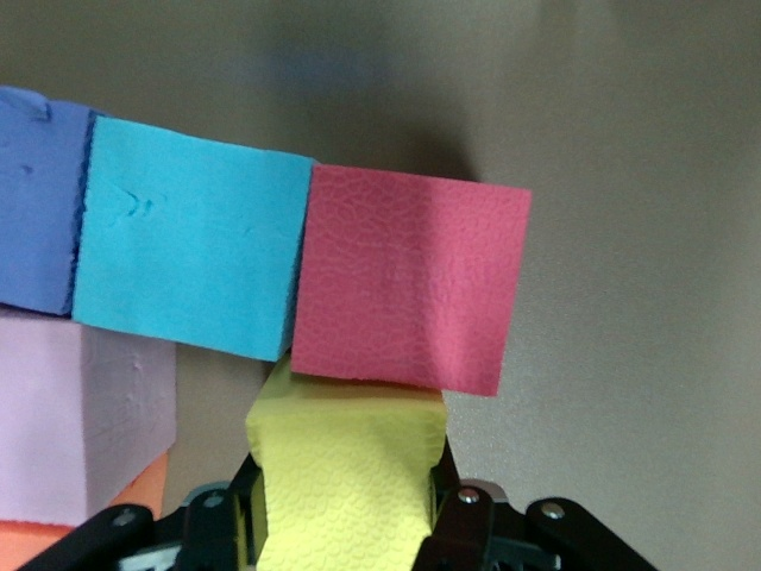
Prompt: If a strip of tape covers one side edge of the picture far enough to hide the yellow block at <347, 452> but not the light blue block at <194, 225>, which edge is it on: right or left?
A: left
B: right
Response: B

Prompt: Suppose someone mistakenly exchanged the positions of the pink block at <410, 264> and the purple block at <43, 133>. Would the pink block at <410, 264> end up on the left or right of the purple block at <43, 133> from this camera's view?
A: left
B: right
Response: A

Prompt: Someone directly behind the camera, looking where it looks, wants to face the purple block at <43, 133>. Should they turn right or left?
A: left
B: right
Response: A

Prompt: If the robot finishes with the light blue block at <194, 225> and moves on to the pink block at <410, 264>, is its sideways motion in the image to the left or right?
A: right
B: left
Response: A

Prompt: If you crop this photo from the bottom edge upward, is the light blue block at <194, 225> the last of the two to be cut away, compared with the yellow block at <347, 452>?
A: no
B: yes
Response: B

